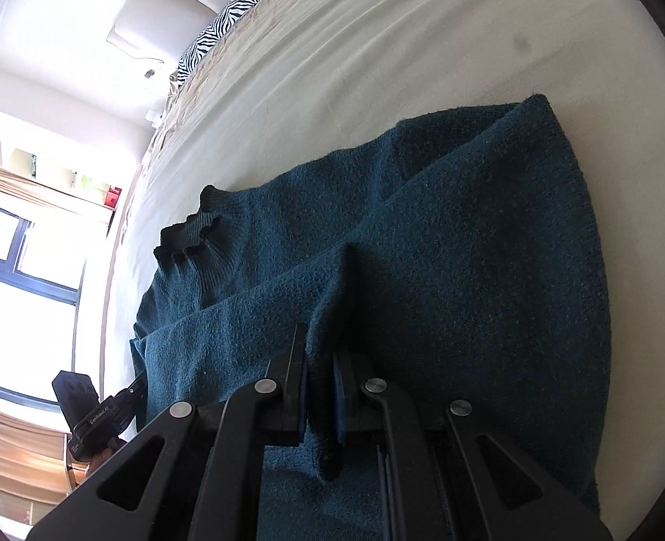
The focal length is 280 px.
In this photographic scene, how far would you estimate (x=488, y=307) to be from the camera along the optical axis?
0.083 m

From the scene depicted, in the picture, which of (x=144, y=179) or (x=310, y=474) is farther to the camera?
(x=144, y=179)

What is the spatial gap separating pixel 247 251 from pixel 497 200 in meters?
0.150

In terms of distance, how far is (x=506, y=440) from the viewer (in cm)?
5.7

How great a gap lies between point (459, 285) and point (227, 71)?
0.603 metres

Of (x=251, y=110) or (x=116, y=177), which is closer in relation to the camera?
(x=251, y=110)

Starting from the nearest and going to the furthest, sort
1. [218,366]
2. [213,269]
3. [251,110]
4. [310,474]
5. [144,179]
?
[310,474]
[218,366]
[213,269]
[251,110]
[144,179]

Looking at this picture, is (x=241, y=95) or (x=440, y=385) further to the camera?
(x=241, y=95)

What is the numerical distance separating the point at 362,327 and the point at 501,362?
5.7 centimetres

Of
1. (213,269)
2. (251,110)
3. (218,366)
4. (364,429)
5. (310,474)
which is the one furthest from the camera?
(251,110)

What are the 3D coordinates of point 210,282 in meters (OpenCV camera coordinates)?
(-0.094, 0.010, 0.201)

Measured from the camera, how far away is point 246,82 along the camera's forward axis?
30.2 centimetres

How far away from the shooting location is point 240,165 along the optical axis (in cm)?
22.7

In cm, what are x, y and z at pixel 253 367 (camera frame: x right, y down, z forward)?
(-4.2, 5.3, 14.1)

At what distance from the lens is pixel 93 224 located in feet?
5.764

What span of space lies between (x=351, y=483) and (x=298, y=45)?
0.380 metres

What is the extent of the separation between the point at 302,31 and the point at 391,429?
0.388 m

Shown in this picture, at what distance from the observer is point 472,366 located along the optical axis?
0.082 m

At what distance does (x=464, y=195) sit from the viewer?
9.0 centimetres

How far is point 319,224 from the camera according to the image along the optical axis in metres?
0.145

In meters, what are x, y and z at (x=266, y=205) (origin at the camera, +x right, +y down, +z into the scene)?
(-0.043, -0.043, 0.175)

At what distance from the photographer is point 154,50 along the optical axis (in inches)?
36.71

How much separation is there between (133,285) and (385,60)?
1.648ft
